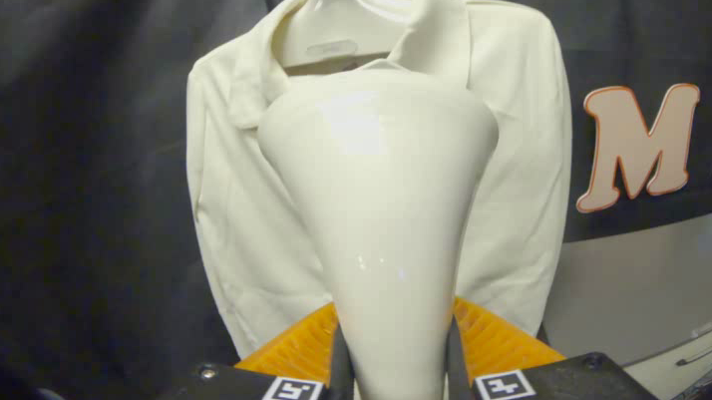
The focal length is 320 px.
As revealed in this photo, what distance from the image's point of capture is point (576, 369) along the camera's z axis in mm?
59

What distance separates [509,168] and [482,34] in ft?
0.431

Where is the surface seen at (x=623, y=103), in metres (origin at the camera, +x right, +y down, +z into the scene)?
(0.515, -0.196, 0.433)

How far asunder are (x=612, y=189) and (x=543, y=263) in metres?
0.443

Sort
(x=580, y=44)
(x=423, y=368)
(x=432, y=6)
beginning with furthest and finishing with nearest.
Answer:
(x=580, y=44), (x=432, y=6), (x=423, y=368)

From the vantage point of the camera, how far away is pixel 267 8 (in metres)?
0.571

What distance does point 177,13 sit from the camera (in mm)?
432

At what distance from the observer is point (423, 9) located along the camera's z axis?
0.676ft

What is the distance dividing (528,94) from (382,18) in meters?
0.143

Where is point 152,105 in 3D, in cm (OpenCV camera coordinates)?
(-35.5, -16.2, 44.1)

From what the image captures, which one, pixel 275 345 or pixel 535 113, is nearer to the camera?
pixel 275 345

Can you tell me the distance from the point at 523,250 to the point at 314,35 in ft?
0.949

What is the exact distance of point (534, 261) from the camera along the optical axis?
0.844 ft

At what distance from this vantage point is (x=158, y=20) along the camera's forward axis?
0.409m

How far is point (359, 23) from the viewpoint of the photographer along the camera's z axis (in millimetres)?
235

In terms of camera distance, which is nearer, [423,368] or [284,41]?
[423,368]

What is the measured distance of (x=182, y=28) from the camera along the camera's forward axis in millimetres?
452

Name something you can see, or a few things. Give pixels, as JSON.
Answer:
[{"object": "grey cabinet", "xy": [674, 286]}]
